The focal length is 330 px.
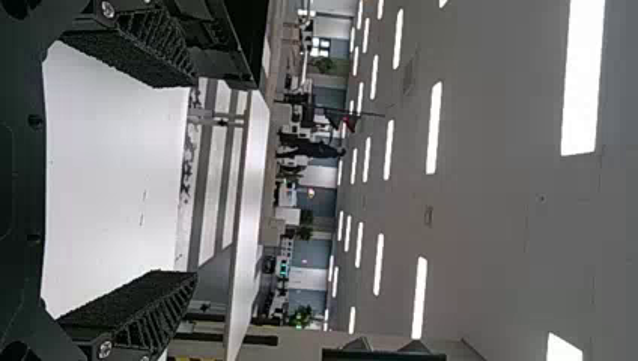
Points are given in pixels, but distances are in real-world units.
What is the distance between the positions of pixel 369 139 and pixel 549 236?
7.022 m

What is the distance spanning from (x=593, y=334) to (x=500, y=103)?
199.7 centimetres

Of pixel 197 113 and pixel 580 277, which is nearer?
pixel 197 113

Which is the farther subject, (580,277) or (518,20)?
(518,20)

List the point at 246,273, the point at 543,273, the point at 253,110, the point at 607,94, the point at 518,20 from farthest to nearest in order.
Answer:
the point at 518,20, the point at 543,273, the point at 607,94, the point at 246,273, the point at 253,110

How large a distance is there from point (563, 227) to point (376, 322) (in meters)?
5.091

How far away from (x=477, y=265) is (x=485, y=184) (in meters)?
0.787

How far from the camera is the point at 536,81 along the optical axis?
2.561 meters

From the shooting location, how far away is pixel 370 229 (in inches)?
310.32

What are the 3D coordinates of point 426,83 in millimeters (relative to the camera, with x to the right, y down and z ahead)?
(1681, -1498, 5093)

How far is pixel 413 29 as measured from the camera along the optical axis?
6.109 metres

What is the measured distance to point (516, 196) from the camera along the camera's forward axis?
8.708 feet

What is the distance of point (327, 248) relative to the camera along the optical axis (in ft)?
40.119

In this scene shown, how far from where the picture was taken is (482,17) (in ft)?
11.688

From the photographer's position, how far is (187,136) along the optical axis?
2.618 m

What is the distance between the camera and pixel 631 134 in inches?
68.80

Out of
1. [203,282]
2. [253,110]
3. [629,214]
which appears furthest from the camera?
[203,282]

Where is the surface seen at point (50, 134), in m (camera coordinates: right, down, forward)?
(-0.250, -0.041, 0.301)

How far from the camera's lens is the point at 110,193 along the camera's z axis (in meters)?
0.399

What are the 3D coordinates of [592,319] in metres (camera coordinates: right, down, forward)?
(1.570, 0.811, 1.862)

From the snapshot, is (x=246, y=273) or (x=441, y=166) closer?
(x=246, y=273)

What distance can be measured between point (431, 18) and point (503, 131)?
10.199 feet

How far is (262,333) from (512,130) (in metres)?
2.815
